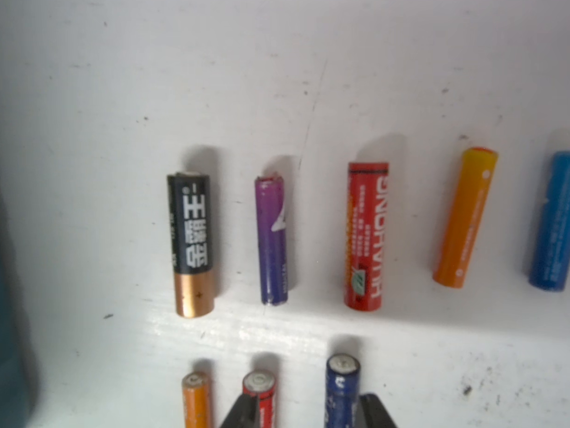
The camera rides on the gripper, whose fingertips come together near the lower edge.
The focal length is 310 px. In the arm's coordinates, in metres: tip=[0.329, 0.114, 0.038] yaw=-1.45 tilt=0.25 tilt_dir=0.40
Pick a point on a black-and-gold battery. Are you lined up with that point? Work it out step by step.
Black-and-gold battery: pixel (189, 185)
Going straight down, the gripper lands at: (307, 351)
Error right in the image ~ -0.038 m
Error up in the image ~ 0.062 m
Image right, in the arm's axes = (cos(yaw), sin(yaw)) = (cos(-1.45), sin(-1.45)) = (0.121, -0.993)
Image up, in the arm's axes = (-sin(yaw), cos(yaw)) = (0.993, 0.121)
Move = error right * image right + error up * image up = -0.038 * (0.121, -0.993) + 0.062 * (0.993, 0.121) = (0.057, 0.045) m
Goal = tip + move = (0.329, 0.114) + (0.057, 0.045) = (0.386, 0.159) m
Distance to move = sqrt(0.057**2 + 0.045**2) = 0.073 m
Lined up (within 0.02 m)? 0.073 >= 0.02, so no
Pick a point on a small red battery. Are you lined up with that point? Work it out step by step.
Small red battery: pixel (369, 175)
Going straight down, the gripper lands at: (307, 351)
Error right in the image ~ 0.019 m
Error up in the image ~ 0.066 m
Image right, in the arm's axes = (cos(yaw), sin(yaw)) = (cos(-1.45), sin(-1.45)) = (0.121, -0.993)
Image up, in the arm's axes = (-sin(yaw), cos(yaw)) = (0.993, 0.121)
Move = error right * image right + error up * image up = 0.019 * (0.121, -0.993) + 0.066 * (0.993, 0.121) = (0.068, -0.011) m
Goal = tip + move = (0.329, 0.114) + (0.068, -0.011) = (0.397, 0.103) m
Distance to move = sqrt(0.068**2 + (-0.011)**2) = 0.069 m
Lined up (within 0.02 m)? 0.069 >= 0.02, so no
